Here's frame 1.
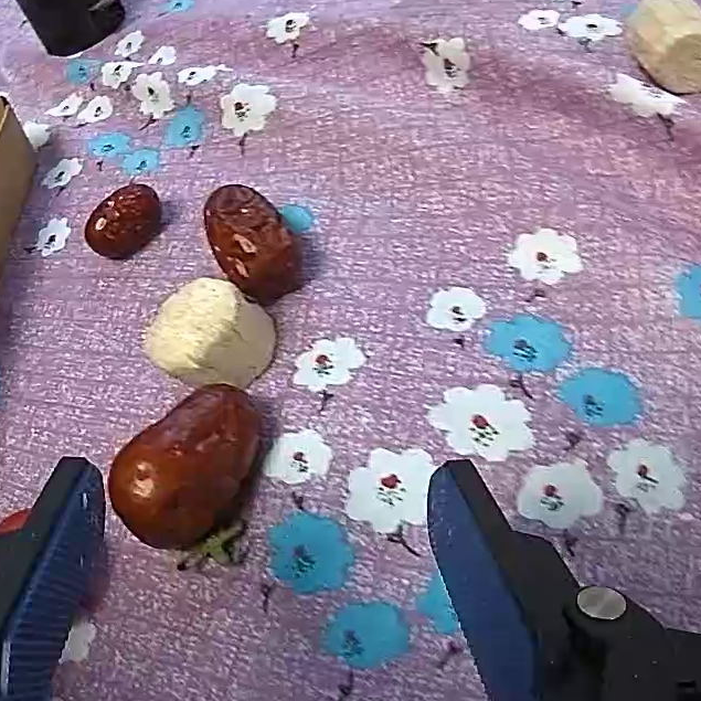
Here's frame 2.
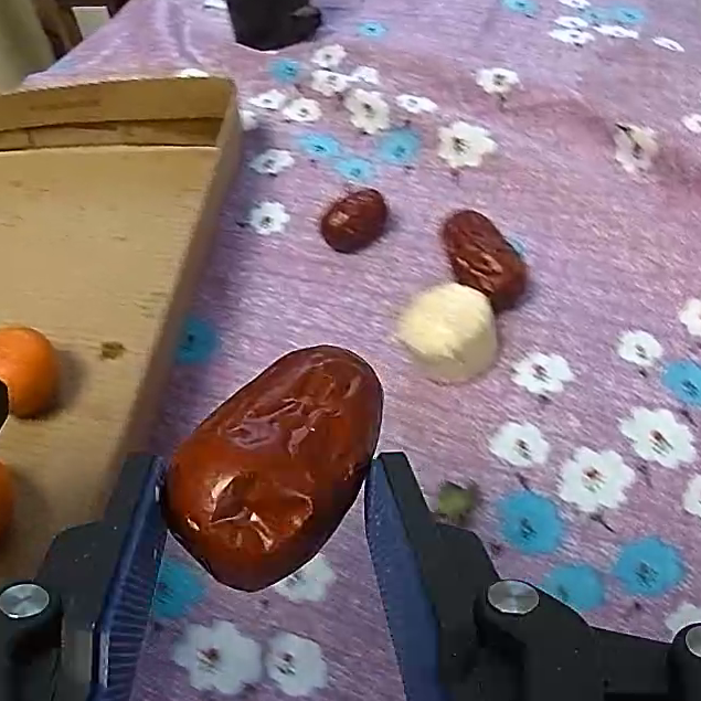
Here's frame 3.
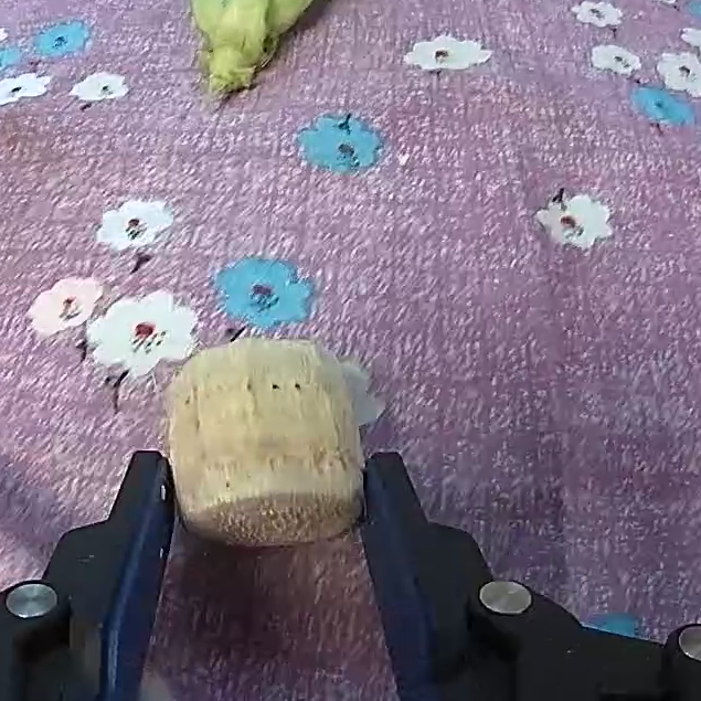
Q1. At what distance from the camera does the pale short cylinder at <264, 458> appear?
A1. Relative to the camera, the pale short cylinder at <264, 458> sits at a depth of 10.6 centimeters.

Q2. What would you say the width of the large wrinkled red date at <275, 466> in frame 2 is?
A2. The large wrinkled red date at <275, 466> in frame 2 is roughly 2.9 centimeters across.

